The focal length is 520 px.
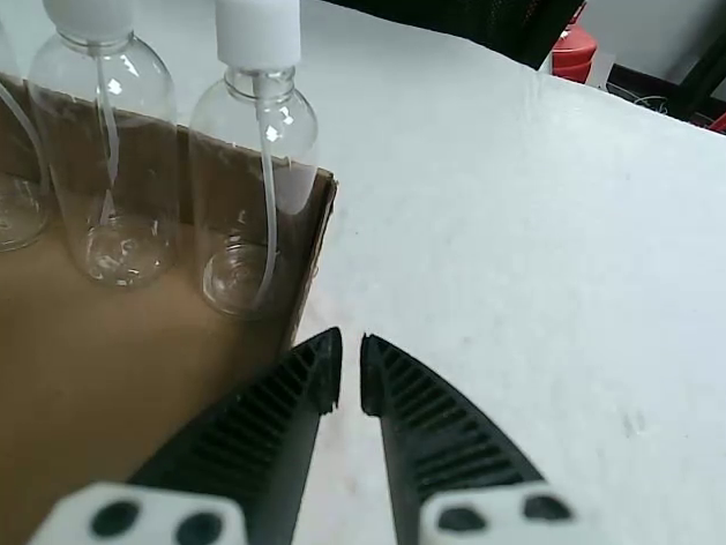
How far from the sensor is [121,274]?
0.725 ft

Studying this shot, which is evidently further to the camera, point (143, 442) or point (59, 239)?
point (59, 239)

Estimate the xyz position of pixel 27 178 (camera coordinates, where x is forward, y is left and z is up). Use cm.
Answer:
(22.6, 14.5, 4.1)

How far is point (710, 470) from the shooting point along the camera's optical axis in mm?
232

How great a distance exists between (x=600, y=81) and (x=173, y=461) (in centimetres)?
164.5

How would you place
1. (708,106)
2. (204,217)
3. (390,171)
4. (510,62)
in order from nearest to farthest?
(204,217) < (390,171) < (510,62) < (708,106)

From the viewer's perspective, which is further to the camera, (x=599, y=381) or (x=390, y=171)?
(x=390, y=171)

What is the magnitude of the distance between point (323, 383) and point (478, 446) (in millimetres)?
42

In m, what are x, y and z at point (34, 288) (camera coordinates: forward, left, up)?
(0.213, 0.134, -0.006)

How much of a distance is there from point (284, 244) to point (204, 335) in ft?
0.178

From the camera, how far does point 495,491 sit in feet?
0.267

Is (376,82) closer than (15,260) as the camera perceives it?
No

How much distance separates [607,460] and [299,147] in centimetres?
18.1

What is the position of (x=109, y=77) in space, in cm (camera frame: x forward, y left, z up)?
(15.4, 7.5, 5.7)

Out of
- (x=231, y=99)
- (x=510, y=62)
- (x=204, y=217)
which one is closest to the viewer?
(x=231, y=99)

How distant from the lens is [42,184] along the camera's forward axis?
0.227 m

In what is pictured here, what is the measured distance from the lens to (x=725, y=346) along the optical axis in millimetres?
280

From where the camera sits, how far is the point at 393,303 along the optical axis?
9.79 inches

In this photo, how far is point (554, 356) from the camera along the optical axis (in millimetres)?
251

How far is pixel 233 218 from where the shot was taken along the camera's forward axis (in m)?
0.196

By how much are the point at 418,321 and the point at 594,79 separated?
147.9 centimetres

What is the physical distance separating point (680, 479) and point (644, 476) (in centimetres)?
1.8

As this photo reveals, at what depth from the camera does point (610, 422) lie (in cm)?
23.6
